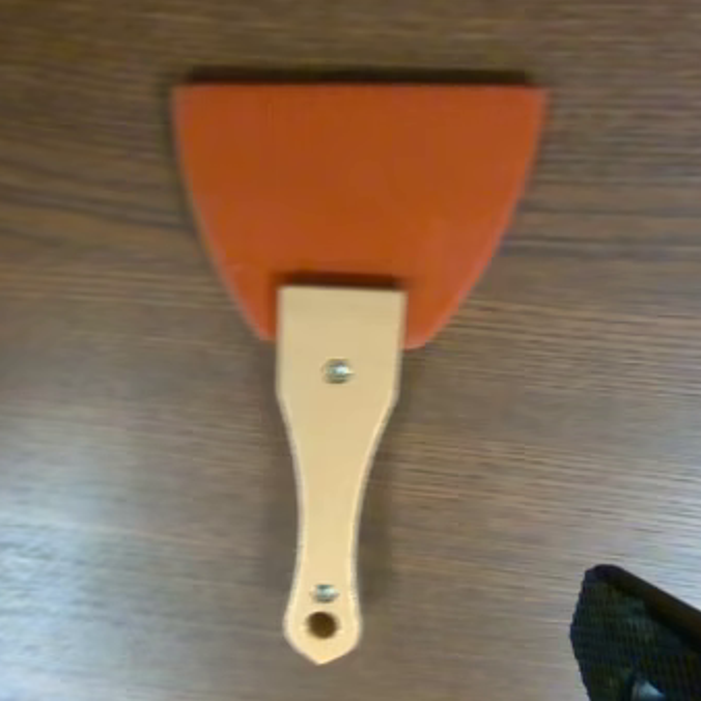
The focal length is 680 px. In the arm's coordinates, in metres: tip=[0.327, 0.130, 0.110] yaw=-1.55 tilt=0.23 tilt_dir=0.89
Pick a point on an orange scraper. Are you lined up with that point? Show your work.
Orange scraper: pixel (353, 200)
Going straight down, the gripper lands at: (323, 377)
Error right in the image ≈ 0.006 m
Error up in the image ≈ 0.049 m
Image right, in the arm's axes = (cos(yaw), sin(yaw)) = (cos(-1.55), sin(-1.55)) = (0.021, -1.000)
Image up, in the arm's axes = (-sin(yaw), cos(yaw)) = (1.000, 0.021)
Move = error right × image right + error up × image up = 0.006 × (0.021, -1.000) + 0.049 × (1.000, 0.021) = (0.049, -0.005) m
Goal = tip + move = (0.327, 0.130) + (0.049, -0.005) = (0.376, 0.125) m
Distance to move = √(0.049² + (-0.005)²) = 0.049 m
Lined up (within 0.02 m)? 0.049 ≥ 0.02, so no
